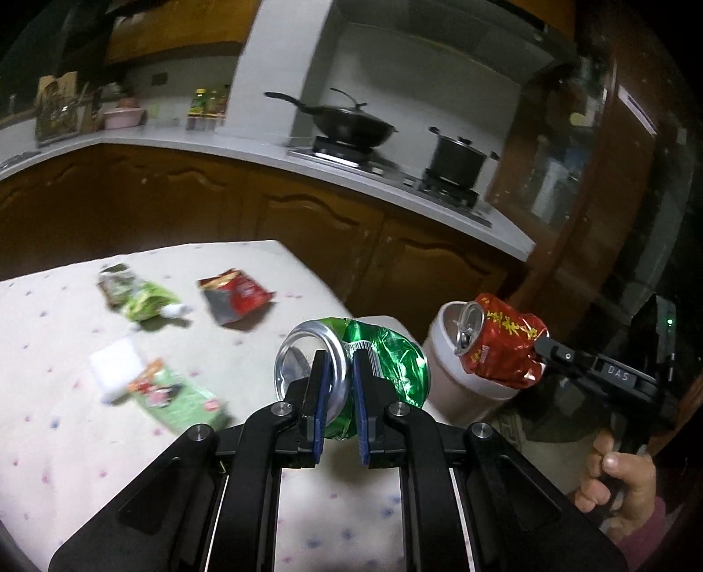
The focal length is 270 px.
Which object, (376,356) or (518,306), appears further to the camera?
(518,306)

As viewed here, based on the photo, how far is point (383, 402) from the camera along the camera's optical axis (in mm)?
83

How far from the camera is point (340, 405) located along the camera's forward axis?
0.11 metres

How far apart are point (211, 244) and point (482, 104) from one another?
129.6cm

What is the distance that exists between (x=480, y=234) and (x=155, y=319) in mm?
804

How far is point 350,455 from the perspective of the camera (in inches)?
8.73

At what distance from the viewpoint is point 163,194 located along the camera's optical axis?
861mm

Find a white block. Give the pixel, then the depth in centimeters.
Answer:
(117,367), 20.6 centimeters

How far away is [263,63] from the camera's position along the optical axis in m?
0.81

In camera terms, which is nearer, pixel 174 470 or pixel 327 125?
pixel 174 470

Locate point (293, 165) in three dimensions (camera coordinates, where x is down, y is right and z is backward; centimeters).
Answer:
(-36.7, -13.4, -73.6)

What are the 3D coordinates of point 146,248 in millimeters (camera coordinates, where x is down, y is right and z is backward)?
(-187, -873, -994)

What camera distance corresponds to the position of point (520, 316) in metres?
0.22

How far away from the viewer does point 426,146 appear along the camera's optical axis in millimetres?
1108

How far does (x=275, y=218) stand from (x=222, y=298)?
1.981 ft

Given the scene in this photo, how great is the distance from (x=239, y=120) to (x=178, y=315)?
1057 millimetres

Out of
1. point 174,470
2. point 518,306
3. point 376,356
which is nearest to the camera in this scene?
point 174,470

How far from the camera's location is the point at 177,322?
0.951 feet
